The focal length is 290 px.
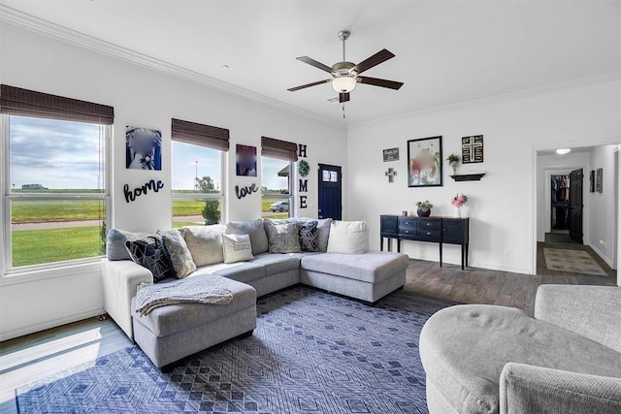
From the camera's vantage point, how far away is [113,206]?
126 inches

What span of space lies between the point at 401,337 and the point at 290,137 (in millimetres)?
3882

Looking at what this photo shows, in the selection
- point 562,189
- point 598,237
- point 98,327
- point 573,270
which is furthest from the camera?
point 562,189

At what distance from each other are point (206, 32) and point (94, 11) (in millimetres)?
919

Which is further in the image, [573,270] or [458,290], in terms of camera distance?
[573,270]

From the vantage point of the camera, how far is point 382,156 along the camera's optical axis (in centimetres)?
612

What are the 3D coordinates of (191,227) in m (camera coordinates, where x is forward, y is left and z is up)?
(3.53, 1.45, -0.25)

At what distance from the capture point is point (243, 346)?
94.8 inches

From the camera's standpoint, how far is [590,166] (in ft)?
22.3

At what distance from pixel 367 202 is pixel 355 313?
11.9 ft

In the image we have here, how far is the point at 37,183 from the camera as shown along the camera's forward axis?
2.80 meters

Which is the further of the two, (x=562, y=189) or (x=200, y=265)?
(x=562, y=189)

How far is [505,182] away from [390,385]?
421cm

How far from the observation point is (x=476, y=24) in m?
2.75

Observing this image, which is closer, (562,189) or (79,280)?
(79,280)

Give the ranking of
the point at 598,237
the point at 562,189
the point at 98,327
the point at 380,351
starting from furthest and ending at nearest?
the point at 562,189 > the point at 598,237 > the point at 98,327 > the point at 380,351

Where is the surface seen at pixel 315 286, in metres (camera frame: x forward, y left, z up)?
(3.75, -0.07, -1.03)

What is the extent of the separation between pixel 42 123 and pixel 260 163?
2.67 m

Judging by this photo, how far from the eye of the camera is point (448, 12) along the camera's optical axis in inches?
101

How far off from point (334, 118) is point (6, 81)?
481 centimetres

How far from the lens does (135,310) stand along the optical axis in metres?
2.27

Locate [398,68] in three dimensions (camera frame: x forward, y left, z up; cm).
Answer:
(365, -111, 176)

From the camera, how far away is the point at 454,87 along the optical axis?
14.3ft
